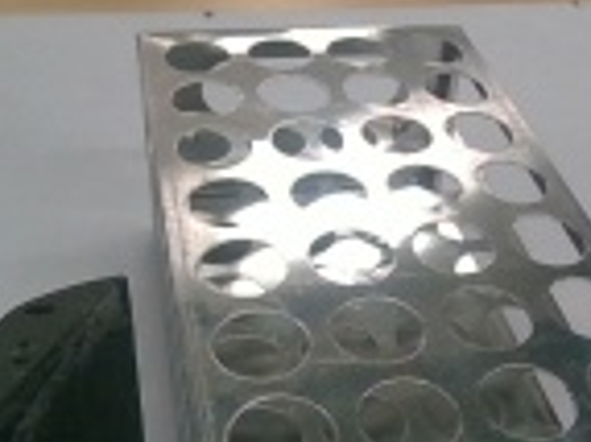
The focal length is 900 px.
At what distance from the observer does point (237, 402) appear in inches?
6.45

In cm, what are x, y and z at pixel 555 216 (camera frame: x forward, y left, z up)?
(21.2, -6.3, 0.1)

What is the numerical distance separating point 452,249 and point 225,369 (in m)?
0.06

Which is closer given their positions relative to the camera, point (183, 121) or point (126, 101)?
point (183, 121)

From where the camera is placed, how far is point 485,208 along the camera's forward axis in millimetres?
214

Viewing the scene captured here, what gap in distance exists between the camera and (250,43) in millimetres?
275

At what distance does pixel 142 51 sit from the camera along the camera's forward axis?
26.9cm

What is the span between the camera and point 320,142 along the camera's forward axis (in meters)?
0.23

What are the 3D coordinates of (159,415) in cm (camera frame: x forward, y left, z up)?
(25.5, 3.8, -5.5)

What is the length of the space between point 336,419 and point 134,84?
0.27m

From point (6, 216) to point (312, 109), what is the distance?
0.13 m

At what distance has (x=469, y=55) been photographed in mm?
278

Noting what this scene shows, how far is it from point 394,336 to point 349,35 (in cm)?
13.4

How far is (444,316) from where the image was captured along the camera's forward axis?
0.601 feet

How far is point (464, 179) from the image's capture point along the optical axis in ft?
0.73

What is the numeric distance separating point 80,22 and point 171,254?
0.896 ft

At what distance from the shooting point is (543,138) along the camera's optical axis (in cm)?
38.2

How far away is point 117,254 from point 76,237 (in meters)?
0.02

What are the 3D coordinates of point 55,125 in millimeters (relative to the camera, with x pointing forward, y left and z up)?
(372, 93, 36)
